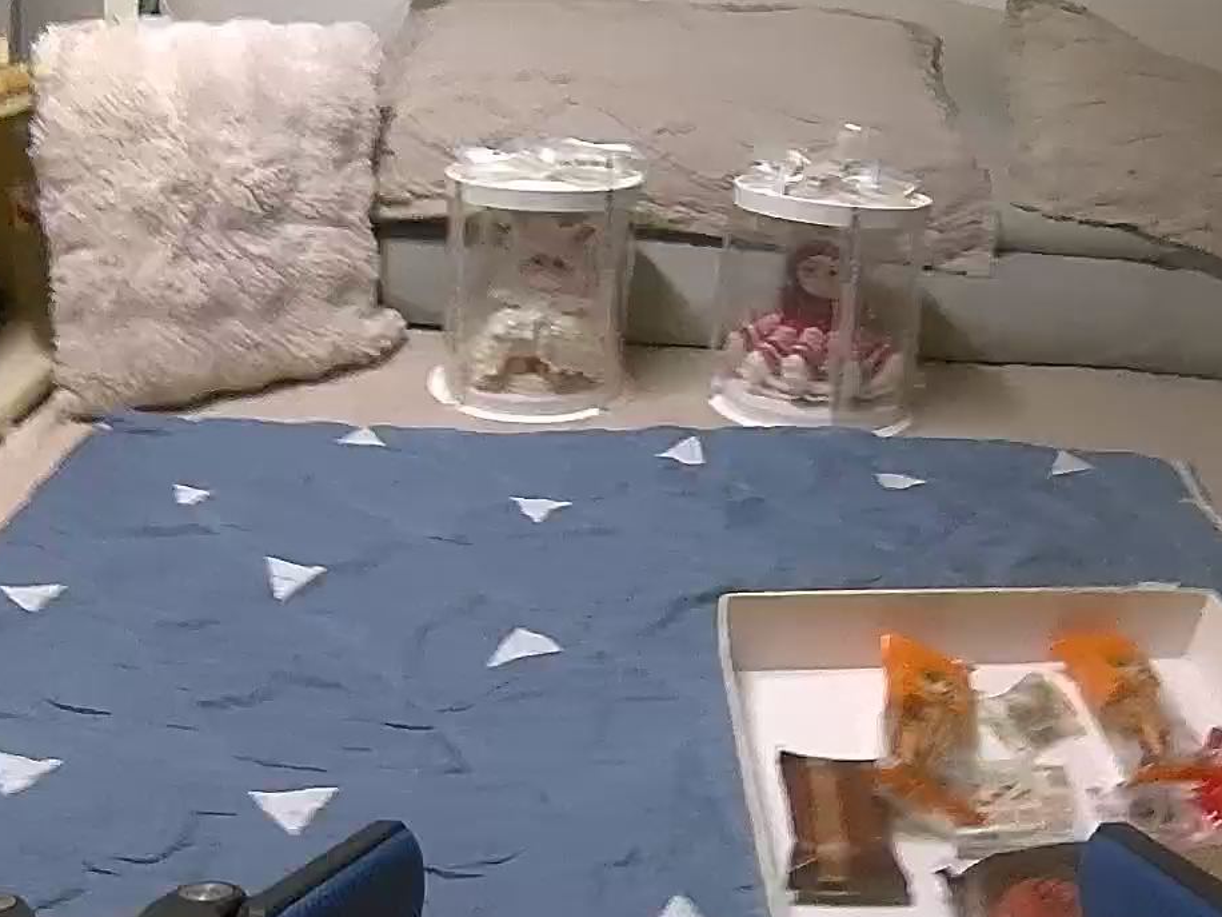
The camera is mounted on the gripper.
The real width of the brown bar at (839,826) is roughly 4.9 centimeters.
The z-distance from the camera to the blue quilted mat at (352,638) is 55.3 centimeters.
